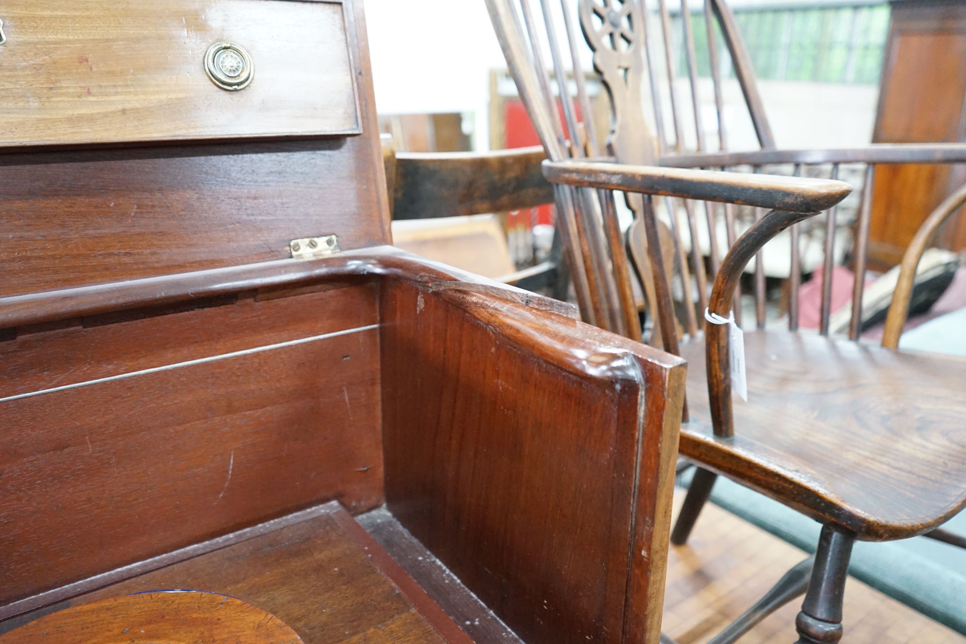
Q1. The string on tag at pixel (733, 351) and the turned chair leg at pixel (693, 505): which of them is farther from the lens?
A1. the turned chair leg

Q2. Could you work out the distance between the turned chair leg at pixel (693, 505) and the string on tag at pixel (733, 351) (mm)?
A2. roughly 451 mm

